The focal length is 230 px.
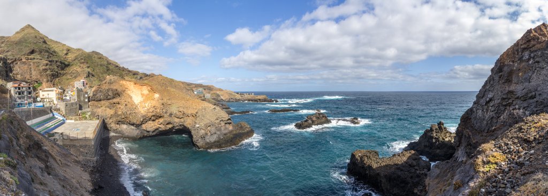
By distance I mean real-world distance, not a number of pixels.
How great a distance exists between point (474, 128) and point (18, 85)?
77797 mm

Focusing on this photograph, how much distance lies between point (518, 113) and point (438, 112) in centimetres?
7561

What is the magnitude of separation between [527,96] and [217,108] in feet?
122

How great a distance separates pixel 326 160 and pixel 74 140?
30.5 m

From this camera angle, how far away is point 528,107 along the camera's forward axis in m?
12.2

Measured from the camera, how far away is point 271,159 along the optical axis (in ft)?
104

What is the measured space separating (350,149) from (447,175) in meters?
20.6

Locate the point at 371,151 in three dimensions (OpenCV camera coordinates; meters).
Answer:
(10.91, 5.98, 26.36)

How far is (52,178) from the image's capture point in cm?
1634

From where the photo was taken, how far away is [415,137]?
41.5 m

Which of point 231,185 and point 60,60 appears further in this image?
point 60,60

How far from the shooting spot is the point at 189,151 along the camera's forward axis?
34.8 meters

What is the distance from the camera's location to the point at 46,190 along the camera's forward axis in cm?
1366

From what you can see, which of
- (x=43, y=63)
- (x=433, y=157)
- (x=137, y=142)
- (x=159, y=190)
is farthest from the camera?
(x=43, y=63)

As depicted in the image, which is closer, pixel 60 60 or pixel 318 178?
pixel 318 178

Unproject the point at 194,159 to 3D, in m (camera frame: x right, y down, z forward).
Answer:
(-10.56, 8.21, 31.17)

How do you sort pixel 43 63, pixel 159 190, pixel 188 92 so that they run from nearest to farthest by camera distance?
pixel 159 190
pixel 188 92
pixel 43 63

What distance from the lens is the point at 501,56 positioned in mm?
14797

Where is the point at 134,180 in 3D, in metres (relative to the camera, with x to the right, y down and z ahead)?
(-14.50, 8.51, 24.31)

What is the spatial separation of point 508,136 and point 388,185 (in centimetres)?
1158

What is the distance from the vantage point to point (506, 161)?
10.5 meters

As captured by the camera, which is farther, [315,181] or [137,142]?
[137,142]

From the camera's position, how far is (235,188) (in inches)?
920
